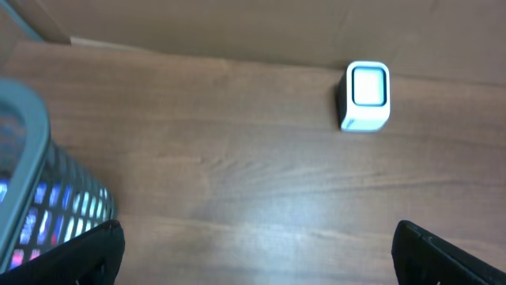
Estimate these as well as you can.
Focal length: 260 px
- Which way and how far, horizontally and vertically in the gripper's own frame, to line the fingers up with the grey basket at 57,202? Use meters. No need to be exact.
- 0.21 meters to the left, 0.10 meters down
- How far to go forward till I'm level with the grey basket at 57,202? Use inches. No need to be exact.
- 6 inches
